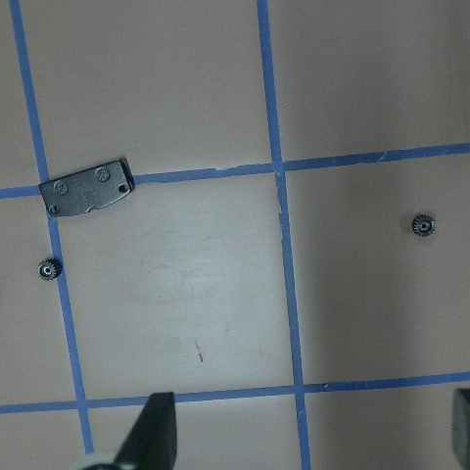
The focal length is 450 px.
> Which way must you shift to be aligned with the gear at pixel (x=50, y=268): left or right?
left
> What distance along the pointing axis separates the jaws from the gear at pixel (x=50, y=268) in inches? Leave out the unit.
12.1
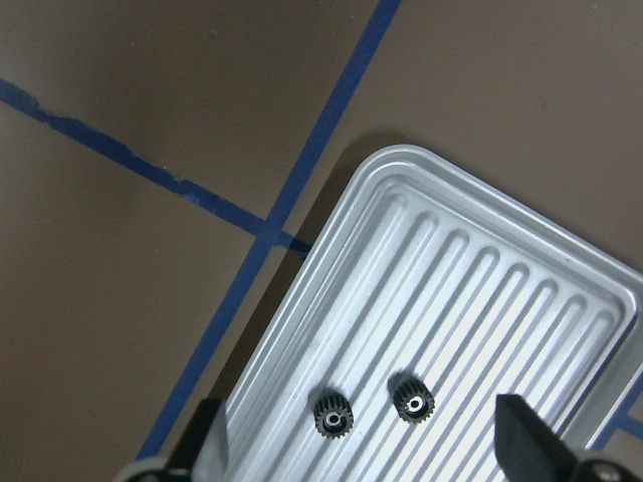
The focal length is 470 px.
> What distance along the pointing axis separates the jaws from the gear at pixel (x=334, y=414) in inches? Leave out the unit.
3.7
